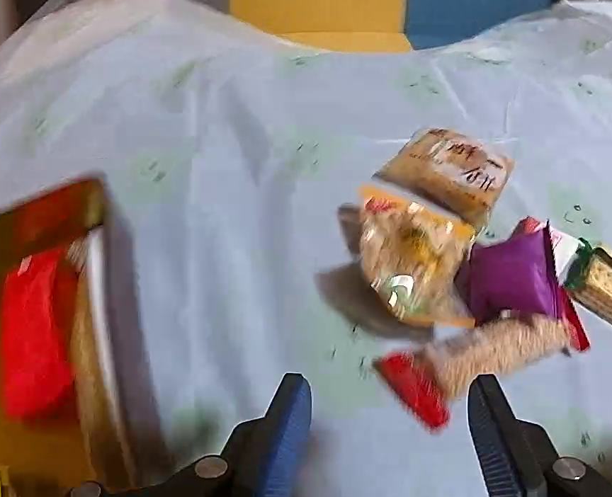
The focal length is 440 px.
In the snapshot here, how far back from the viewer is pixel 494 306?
0.215 meters

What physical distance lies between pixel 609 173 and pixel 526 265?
0.218 m

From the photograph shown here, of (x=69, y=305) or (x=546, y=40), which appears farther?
(x=546, y=40)

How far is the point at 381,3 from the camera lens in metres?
0.829

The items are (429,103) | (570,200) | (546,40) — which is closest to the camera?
(570,200)

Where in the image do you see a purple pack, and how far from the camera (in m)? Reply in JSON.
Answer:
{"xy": [512, 277], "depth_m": 0.207}

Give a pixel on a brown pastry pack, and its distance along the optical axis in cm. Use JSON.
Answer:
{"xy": [448, 170], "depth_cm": 28.8}

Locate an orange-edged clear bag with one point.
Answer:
[413,263]

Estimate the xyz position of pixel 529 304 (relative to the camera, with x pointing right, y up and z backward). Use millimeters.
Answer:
(112, -28, -198)

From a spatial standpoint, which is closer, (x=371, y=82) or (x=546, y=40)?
(x=371, y=82)

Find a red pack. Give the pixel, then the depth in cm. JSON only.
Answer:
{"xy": [37, 333], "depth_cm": 21.8}

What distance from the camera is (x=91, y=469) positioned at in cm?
18.3

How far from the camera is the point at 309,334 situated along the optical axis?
236mm

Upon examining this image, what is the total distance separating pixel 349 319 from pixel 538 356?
4.21 inches

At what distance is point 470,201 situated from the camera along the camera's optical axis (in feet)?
0.899

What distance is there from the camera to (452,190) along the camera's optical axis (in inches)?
11.03

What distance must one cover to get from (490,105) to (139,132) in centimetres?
32.2

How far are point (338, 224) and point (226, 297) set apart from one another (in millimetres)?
87

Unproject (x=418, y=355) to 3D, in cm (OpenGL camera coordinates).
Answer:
(5.5, -5.4, -20.7)

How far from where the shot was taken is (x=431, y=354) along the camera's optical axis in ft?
0.665

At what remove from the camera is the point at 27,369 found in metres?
0.207
